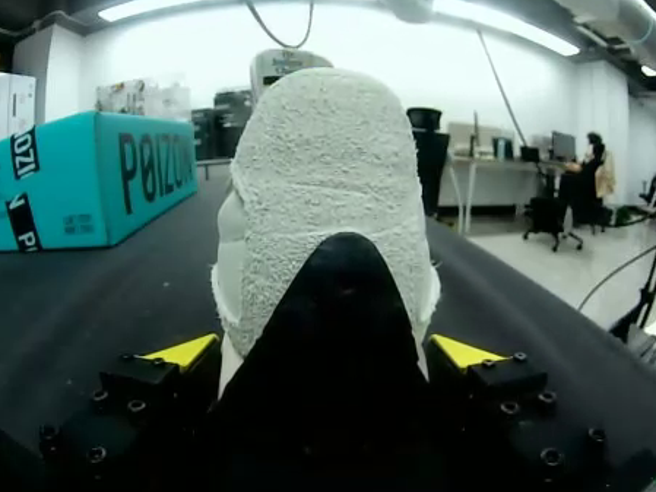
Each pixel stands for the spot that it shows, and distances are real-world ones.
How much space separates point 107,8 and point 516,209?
17.586 ft

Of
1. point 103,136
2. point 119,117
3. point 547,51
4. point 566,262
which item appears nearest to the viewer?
point 103,136

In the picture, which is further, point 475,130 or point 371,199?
point 475,130

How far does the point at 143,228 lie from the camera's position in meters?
0.372

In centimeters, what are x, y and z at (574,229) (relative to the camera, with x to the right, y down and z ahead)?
(289.7, -14.0, 276.7)

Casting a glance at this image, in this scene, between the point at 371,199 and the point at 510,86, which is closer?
the point at 371,199

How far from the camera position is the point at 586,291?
5.208 ft

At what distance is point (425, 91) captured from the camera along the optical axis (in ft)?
9.737

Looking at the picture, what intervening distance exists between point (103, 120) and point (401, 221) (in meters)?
0.341

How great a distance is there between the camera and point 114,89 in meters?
2.516

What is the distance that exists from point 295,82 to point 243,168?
35 millimetres

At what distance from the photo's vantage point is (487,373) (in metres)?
0.068

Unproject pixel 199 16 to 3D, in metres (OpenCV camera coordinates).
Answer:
(-1.383, -2.427, 2.407)

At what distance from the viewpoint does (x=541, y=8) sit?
2.198 m

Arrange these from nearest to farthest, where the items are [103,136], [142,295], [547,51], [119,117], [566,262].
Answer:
[142,295] → [103,136] → [119,117] → [566,262] → [547,51]

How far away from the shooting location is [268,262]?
93mm

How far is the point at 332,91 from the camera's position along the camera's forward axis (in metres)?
0.093

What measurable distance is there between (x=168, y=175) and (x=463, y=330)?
1.644 feet

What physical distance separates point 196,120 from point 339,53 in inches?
63.14

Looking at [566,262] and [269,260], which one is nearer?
[269,260]

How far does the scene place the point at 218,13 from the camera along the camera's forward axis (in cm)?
243.1

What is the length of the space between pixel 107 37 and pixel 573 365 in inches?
167.92

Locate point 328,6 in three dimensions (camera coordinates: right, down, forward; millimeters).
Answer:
(3, -2534, 2555)
